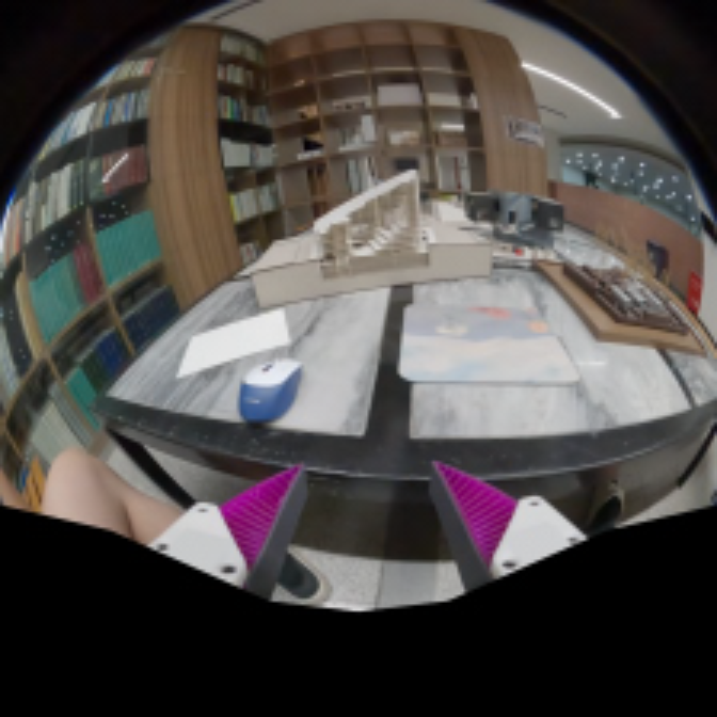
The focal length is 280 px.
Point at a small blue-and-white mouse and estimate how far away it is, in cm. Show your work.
Position in the image: (273, 385)
Endpoints: (241, 392), (296, 392)
Apparent span = 296 - 241 = 55 px
Real span ≈ 6.5 cm
Distance from the camera = focal length × real span / apparent span = 280 × 6.5 / 55 = 33.1 cm
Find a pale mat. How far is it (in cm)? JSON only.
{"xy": [488, 334], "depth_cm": 40.5}
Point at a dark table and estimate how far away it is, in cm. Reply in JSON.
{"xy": [481, 411], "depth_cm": 28.4}
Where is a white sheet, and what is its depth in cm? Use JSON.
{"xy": [238, 344], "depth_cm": 46.3}
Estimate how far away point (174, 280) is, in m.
1.39
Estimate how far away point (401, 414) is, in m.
0.30
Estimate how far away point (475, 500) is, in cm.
10.6
